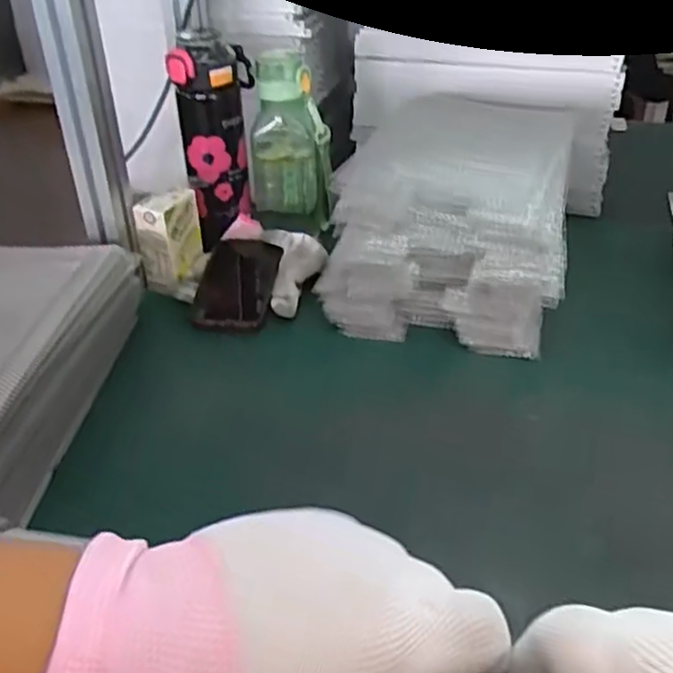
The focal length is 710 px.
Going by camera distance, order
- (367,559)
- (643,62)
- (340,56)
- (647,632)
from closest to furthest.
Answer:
(647,632)
(367,559)
(340,56)
(643,62)

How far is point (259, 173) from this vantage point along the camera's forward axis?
2.900 ft

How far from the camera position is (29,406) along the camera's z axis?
57.1 centimetres

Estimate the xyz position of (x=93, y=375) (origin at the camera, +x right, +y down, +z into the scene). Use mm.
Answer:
(-233, 37, 683)

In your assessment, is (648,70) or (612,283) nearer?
(612,283)

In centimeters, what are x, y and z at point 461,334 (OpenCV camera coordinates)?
(12.6, -0.2, 72.1)

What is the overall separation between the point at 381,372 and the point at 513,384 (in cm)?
14.5

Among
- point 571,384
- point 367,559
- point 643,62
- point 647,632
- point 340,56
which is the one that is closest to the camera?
point 647,632

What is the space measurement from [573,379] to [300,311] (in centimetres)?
31.2

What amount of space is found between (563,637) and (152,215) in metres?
0.673

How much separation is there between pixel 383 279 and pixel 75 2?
38.8 centimetres

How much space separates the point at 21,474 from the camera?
0.570 m

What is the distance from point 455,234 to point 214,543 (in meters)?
0.514

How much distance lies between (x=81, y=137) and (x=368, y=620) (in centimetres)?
64.6

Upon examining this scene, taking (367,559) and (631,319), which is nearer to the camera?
(367,559)

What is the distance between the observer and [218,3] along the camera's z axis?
0.904 m

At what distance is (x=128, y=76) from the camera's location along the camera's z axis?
946 millimetres

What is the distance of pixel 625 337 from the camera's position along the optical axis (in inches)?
31.58

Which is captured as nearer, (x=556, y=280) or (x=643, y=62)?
(x=556, y=280)

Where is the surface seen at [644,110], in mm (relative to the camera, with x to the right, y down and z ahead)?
(1103, -807, 2550)

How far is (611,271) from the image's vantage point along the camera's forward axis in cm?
87.3

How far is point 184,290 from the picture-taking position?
80.1 cm

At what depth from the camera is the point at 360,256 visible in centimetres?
69.0
